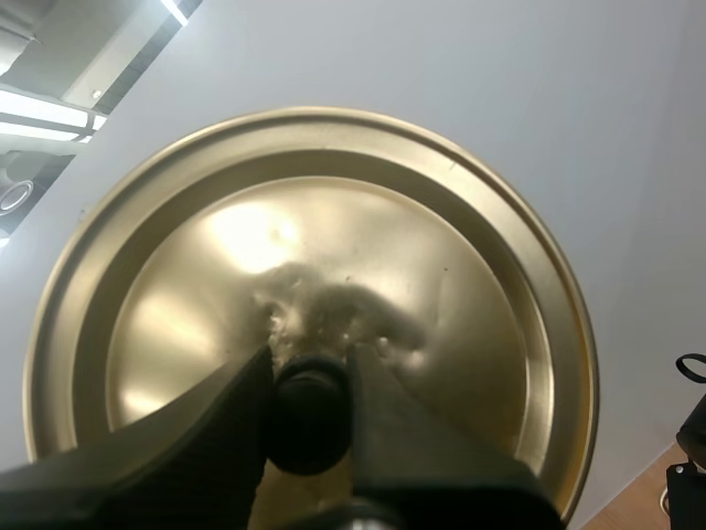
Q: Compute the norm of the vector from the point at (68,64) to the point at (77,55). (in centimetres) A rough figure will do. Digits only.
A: 8
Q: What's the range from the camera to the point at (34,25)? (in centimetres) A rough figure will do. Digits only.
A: 213
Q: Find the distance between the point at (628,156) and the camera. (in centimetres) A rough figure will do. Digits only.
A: 48
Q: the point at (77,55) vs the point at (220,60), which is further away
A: point at (77,55)
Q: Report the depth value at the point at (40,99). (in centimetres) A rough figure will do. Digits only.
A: 230
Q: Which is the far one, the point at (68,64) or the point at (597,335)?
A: point at (68,64)
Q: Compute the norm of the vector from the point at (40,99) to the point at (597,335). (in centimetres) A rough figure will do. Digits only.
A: 287
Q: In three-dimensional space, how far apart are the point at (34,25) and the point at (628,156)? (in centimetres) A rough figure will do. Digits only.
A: 275
